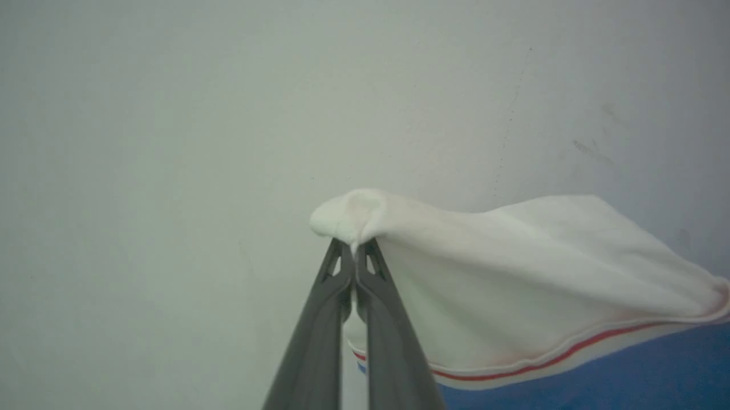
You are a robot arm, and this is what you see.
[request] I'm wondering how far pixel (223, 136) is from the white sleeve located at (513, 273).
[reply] approx. 25.5 cm
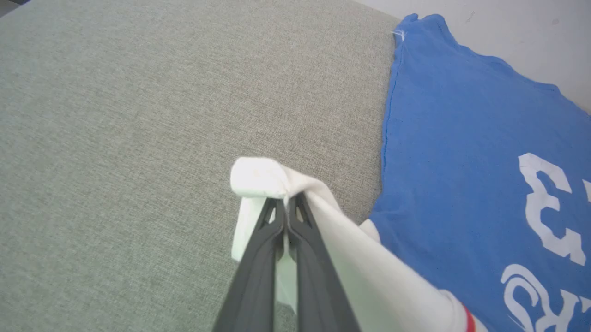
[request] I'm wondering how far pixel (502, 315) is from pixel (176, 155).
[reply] approx. 21.7 cm
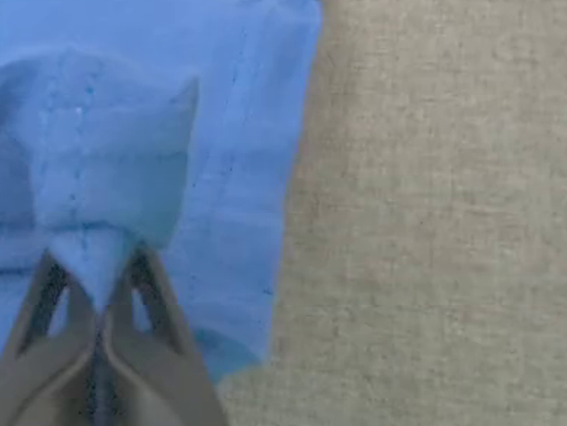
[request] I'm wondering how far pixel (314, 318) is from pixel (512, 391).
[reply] approx. 3.9 cm
